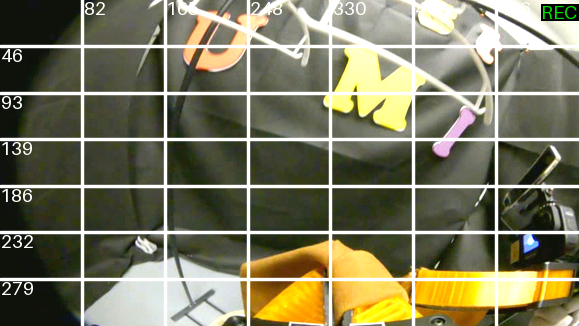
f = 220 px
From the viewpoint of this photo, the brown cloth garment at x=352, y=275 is 0.102 m away.
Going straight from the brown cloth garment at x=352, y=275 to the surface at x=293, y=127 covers 0.662 m.
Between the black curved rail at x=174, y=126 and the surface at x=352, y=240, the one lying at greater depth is the surface at x=352, y=240.
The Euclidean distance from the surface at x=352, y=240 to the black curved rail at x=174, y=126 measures 0.882 m.
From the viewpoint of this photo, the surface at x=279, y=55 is 0.648 m away.
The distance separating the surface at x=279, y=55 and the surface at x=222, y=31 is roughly 0.259 m.
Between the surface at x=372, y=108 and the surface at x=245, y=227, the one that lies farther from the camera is the surface at x=245, y=227.
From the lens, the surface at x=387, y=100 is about 0.671 m away.
